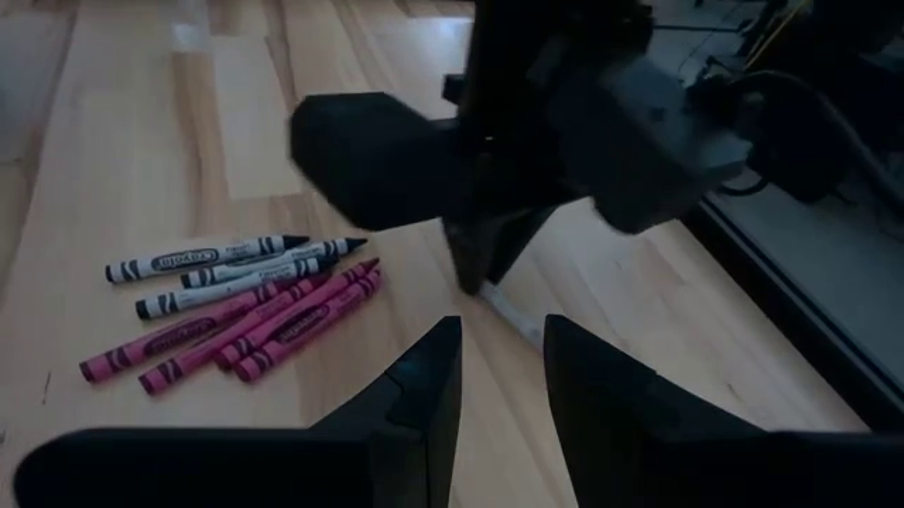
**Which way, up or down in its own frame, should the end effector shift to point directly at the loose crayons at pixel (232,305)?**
Move down.

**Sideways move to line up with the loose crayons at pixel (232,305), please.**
My estimate is 11.5 centimeters to the left.

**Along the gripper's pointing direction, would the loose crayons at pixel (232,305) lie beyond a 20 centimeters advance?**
No

